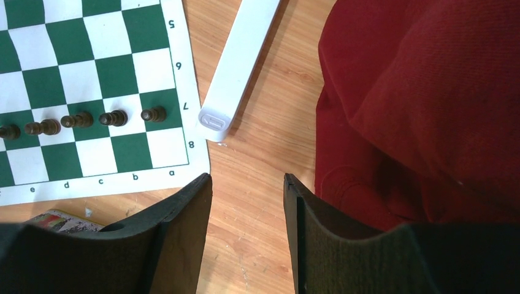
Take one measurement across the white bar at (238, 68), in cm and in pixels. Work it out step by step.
Real span ~ 2.9 cm
Opposite edges: (219, 60), (251, 73)
Span in pixels = sqrt((251 - 219)**2 + (73 - 60)**2) = 35 px
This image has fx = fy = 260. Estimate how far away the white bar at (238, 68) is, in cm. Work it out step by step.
Depth = focal length * real span / span in pixels = 260 * 2.9 / 35 = 21.5 cm
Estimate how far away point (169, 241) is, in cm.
7.9
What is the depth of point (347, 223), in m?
0.078
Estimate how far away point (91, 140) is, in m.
0.258
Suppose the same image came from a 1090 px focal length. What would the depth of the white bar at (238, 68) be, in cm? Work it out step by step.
Depth = focal length * real span / span in pixels = 1090 * 2.9 / 35 = 90.3 cm
